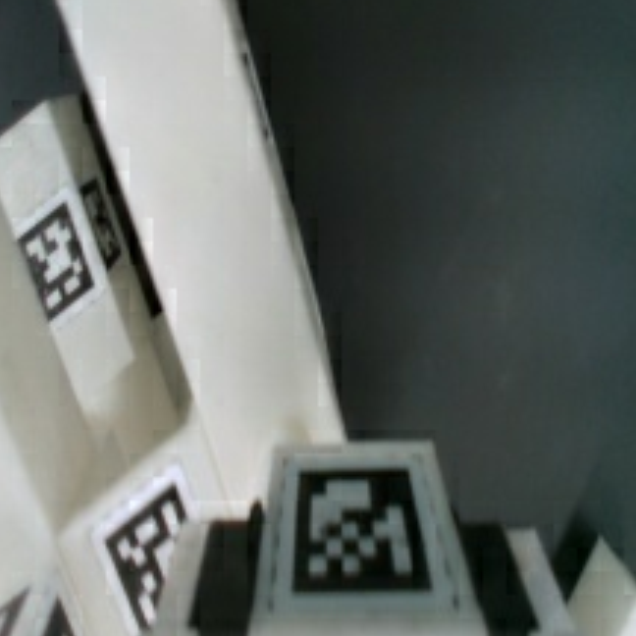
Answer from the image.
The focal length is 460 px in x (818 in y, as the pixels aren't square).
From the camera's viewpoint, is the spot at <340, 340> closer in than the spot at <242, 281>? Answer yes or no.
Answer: no
